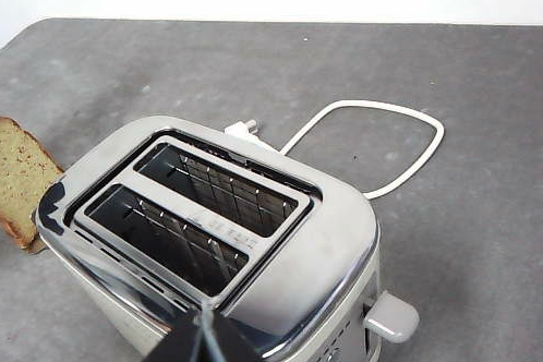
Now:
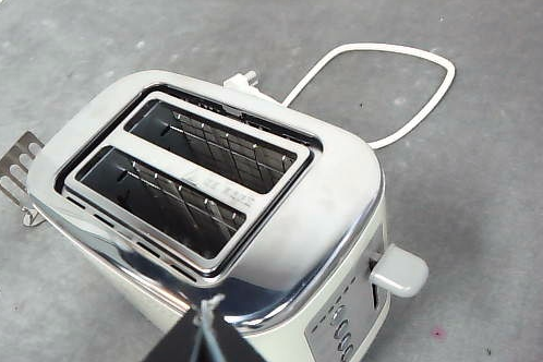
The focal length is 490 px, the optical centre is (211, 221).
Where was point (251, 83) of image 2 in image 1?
[251, 131]
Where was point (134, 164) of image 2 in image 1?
[141, 202]
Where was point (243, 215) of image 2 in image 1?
[246, 256]
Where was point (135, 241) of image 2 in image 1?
[140, 276]
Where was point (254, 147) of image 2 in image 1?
[257, 193]
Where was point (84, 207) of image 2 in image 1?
[91, 241]
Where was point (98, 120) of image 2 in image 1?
[109, 159]
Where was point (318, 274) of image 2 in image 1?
[316, 316]
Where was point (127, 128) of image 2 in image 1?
[136, 168]
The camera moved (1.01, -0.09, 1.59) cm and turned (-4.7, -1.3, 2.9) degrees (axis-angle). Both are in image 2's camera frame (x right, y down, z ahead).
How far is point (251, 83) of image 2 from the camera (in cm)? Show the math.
Same point in image 1: (251, 131)
Lens distortion: small
Without the rotation = (251, 131) rotated by (4.7, 1.3, -2.9) degrees = (257, 86)
Disparity in x = 257 - 251 = 6 px, too small to triangulate
Depth ~ 63.6 cm
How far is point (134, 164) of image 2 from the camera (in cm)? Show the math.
Same point in image 1: (141, 202)
Lens distortion: small
Without the rotation = (141, 202) rotated by (4.7, 1.3, -2.9) degrees = (150, 165)
Disparity in x = 150 - 134 = 16 px
Pixels from centre = 150 - 211 = -61 px
Depth = (focal length * move right - pixels from centre * move ahead) / disparity = (490 * 1.01 - (-61) * 1.59) / 16 = (494.9 - (-96.99)) / 16 = 591.89 / 16 = 37.0 cm
